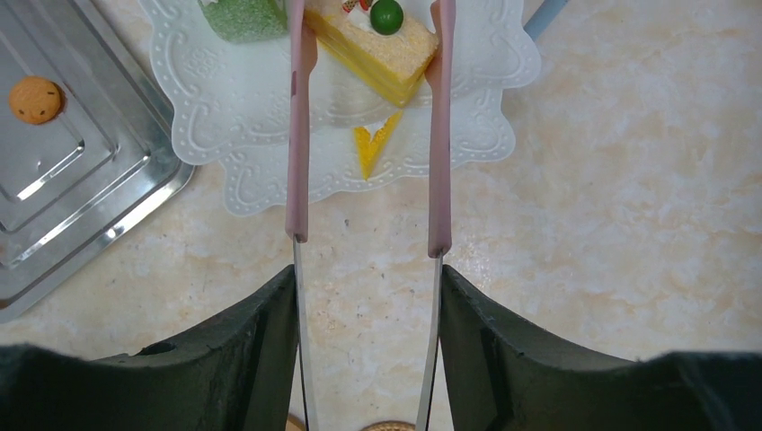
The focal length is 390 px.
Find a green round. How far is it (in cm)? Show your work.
Location: (385, 18)
Edges: (370, 17), (403, 17)
Apparent size = 403 - 370 = 33 px
Actual size ~ 1.4 cm
Depth = focal length * actual size / apparent size = 390 * 1.4 / 33 = 16.5 cm
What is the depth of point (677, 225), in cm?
33.7
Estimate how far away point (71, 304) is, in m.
0.353
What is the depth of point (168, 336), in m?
0.351
